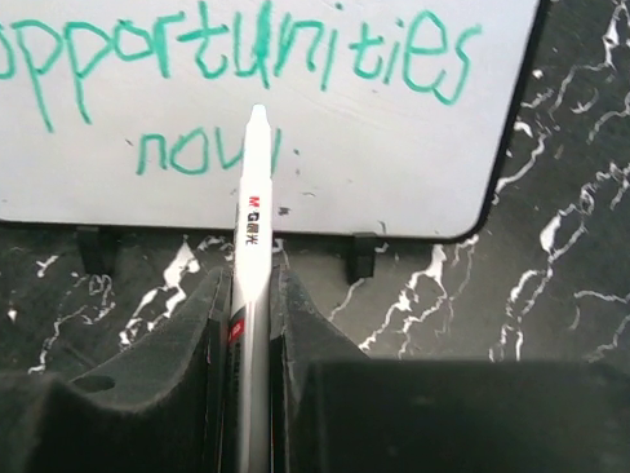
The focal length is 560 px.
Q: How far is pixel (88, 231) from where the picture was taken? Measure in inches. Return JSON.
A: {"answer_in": 12.3}
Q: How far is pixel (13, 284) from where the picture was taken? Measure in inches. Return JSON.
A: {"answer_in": 13.1}
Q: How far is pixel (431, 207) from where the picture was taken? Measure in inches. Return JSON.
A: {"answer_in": 12.6}
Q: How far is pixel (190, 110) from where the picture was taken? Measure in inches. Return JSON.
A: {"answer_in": 11.0}
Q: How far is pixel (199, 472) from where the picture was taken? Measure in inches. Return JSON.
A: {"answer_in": 3.3}
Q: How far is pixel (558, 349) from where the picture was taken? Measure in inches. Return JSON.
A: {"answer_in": 13.8}
